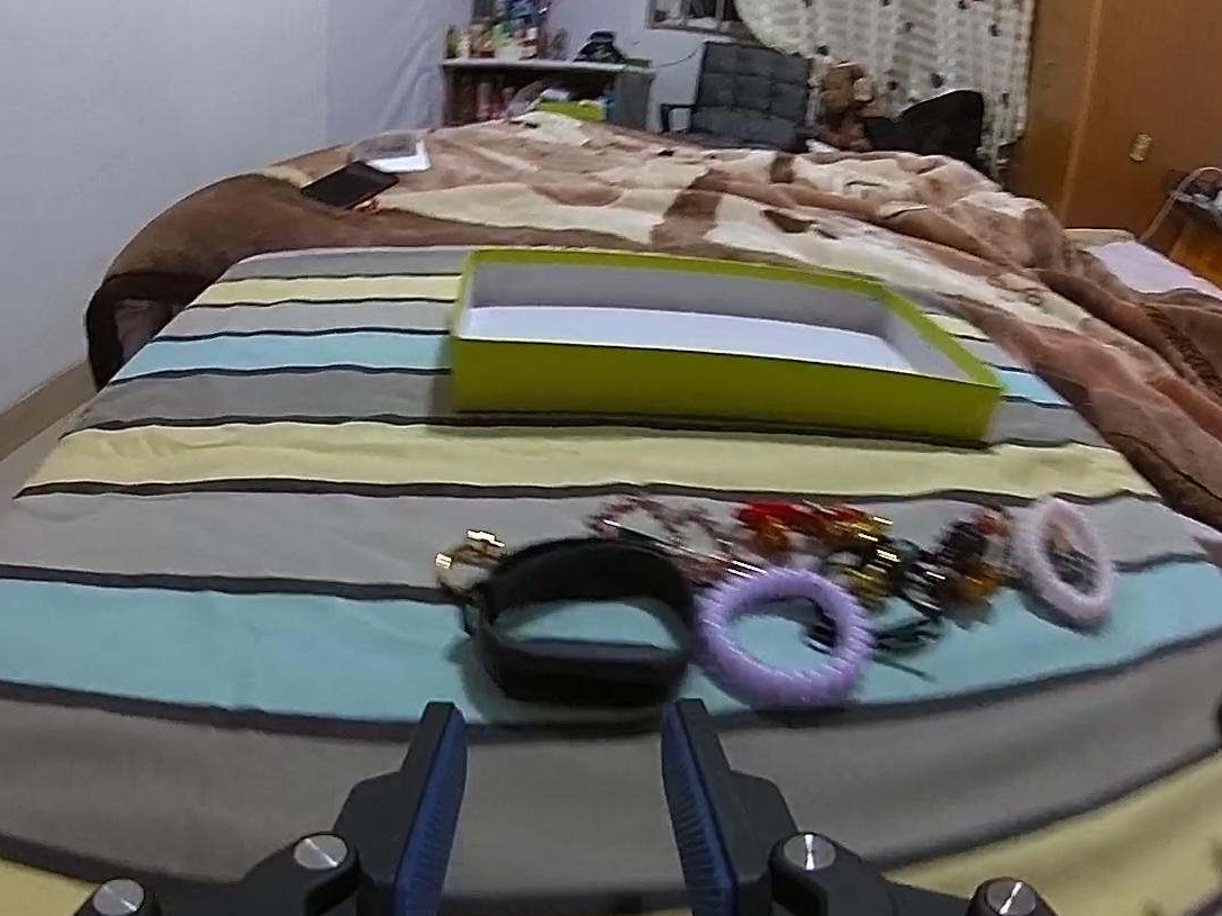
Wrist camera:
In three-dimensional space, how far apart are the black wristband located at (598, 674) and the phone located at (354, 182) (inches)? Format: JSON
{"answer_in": 36}
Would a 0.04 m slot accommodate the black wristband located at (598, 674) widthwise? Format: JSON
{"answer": false}
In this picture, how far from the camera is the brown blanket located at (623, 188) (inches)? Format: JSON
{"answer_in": 36}
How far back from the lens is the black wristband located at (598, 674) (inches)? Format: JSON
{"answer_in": 7}
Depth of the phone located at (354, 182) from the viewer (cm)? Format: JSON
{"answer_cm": 86}
